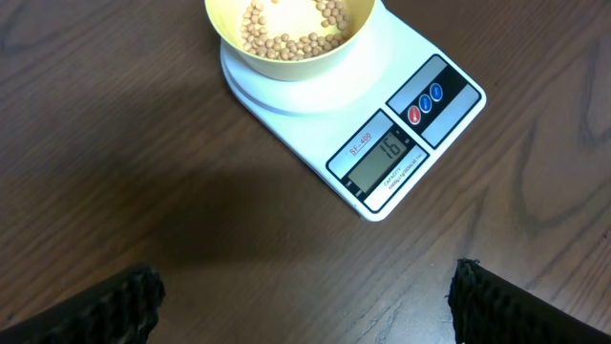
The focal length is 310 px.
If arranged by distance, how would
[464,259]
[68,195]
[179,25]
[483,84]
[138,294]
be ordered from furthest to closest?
[179,25] > [483,84] > [68,195] > [464,259] > [138,294]

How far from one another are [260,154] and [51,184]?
18.1 centimetres

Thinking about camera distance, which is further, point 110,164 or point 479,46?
point 479,46

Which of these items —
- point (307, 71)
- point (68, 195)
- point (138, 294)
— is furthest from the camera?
point (68, 195)

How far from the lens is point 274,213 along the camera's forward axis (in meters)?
0.252

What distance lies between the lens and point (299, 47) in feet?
0.795

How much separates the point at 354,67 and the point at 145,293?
0.214 metres

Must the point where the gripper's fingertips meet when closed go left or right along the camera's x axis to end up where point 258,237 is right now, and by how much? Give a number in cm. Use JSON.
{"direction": "left", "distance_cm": 3.8}

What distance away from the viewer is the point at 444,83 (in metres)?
0.261

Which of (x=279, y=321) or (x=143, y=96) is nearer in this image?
(x=279, y=321)

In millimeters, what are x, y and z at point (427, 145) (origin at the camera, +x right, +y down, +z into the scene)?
(96, -21, 250)

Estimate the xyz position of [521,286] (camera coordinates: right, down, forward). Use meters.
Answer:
(0.164, 0.087, 0.235)

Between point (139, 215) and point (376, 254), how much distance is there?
194 millimetres

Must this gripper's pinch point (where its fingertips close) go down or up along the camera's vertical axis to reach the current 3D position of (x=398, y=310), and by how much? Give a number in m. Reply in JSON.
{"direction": "down", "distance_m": 0.070}

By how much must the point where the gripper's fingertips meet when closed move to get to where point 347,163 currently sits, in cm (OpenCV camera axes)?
(3.2, -4.0, 14.7)

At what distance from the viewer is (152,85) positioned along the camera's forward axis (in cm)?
28.6

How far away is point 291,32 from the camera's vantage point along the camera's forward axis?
24.8cm

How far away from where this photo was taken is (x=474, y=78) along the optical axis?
0.283 m

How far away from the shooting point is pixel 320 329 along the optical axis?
0.751 feet

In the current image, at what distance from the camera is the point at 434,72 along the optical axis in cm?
26.2

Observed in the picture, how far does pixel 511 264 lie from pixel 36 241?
1.245 feet

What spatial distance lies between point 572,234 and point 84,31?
0.476m

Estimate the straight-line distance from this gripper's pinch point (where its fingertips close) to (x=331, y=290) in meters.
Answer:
0.153

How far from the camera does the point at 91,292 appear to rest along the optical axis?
72 mm

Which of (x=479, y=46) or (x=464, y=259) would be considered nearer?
(x=464, y=259)

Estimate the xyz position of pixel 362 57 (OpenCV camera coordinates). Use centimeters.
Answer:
(4.4, -9.2, 25.0)

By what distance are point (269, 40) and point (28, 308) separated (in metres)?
0.278
